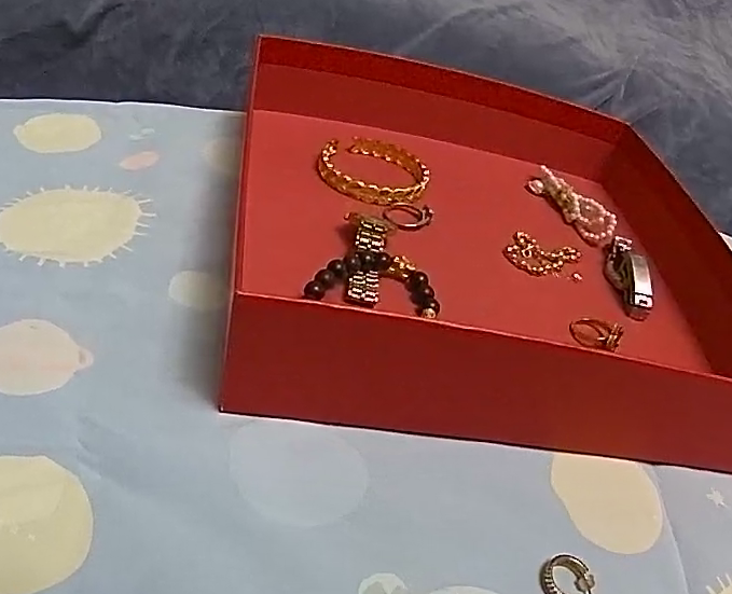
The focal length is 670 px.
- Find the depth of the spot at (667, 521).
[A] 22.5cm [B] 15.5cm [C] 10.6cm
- [A]
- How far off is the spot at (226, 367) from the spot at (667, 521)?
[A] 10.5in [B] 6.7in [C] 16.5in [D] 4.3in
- [B]
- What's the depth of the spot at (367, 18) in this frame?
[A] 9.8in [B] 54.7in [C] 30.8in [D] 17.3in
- [C]
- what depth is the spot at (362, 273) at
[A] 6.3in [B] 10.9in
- [B]
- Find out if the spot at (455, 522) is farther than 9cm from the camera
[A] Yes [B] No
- [A]
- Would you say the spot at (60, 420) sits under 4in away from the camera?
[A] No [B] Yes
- [A]
